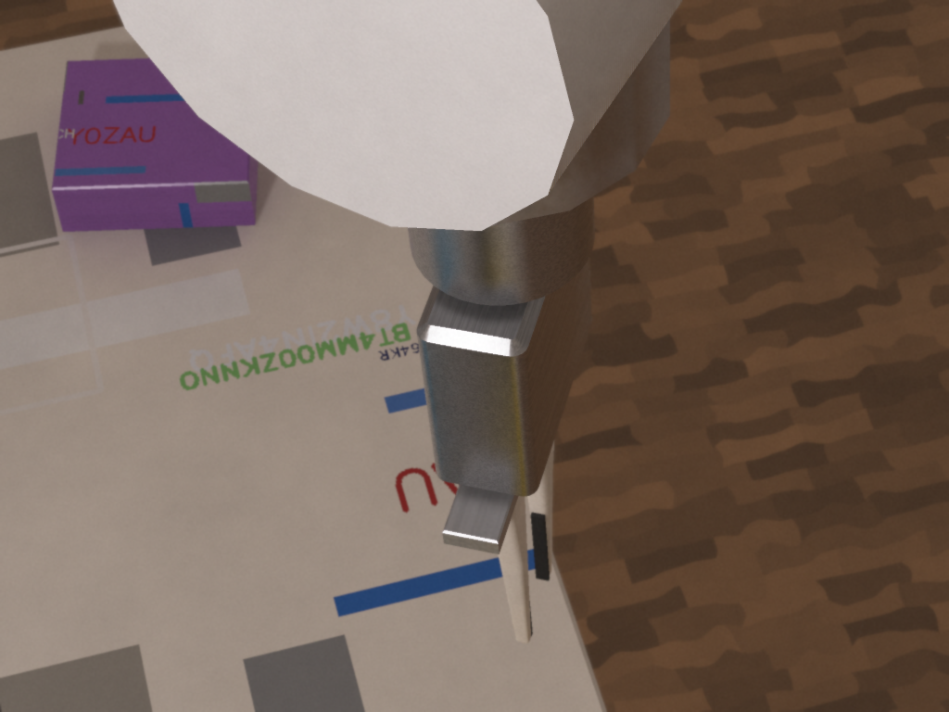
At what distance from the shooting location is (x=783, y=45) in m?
2.291

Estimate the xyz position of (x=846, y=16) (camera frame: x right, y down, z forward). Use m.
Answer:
(0.403, -0.368, 2.315)

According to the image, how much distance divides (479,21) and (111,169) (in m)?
0.557

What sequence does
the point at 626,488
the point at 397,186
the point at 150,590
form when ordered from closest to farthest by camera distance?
the point at 397,186 → the point at 150,590 → the point at 626,488

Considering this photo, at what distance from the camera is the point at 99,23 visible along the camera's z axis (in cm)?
233.0

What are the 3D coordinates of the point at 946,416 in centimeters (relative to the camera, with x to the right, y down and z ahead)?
(44.2, 5.7, 200.0)

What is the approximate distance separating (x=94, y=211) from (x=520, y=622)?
36.5cm

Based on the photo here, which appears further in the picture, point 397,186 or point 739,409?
point 739,409

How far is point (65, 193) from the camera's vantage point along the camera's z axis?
91.1cm

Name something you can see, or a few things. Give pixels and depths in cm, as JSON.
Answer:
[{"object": "box", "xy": [144, 155], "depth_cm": 91.9}]

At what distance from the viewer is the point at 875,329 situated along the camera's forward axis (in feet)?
6.767

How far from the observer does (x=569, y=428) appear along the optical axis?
200.0 centimetres

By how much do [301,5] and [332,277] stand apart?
51.4cm

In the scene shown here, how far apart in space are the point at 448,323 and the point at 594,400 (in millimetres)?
1512

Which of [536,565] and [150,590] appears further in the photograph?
[150,590]

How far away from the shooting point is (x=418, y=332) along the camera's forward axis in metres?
0.515

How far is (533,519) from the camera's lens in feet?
2.089

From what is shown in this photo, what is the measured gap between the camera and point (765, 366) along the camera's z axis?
2039mm
